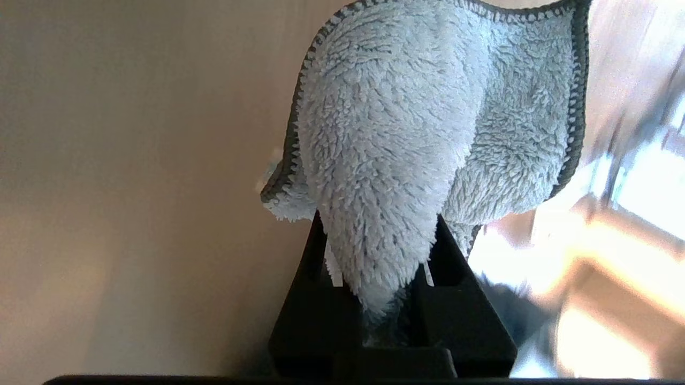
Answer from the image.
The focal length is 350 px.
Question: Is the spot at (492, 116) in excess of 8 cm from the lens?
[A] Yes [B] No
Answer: A

